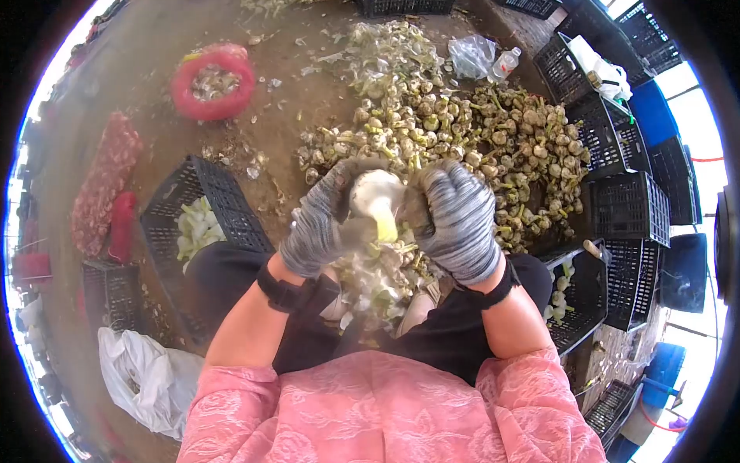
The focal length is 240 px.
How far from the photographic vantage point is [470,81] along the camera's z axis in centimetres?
73.0

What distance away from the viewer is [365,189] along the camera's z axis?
21.6cm

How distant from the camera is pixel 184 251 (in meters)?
0.545

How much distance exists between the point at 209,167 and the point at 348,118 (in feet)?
1.430

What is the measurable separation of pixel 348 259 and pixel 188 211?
0.490 m

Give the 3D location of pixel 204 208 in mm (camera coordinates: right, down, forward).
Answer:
(-509, -77, 610)

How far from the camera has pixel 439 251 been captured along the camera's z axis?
209 millimetres

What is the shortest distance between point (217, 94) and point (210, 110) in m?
0.060

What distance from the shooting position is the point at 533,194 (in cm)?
73.0

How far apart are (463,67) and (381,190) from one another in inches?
32.22

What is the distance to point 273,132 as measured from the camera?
68.1cm

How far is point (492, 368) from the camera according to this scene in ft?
0.950

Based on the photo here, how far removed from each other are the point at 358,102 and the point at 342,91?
0.248 ft

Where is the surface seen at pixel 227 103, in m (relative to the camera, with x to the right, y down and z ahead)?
(-0.485, -0.445, 0.628)

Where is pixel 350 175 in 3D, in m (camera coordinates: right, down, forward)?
(-0.018, -0.053, 0.224)

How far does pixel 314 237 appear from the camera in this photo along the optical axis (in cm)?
21.4

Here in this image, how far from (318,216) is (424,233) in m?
0.098

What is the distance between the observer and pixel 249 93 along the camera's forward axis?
641 millimetres
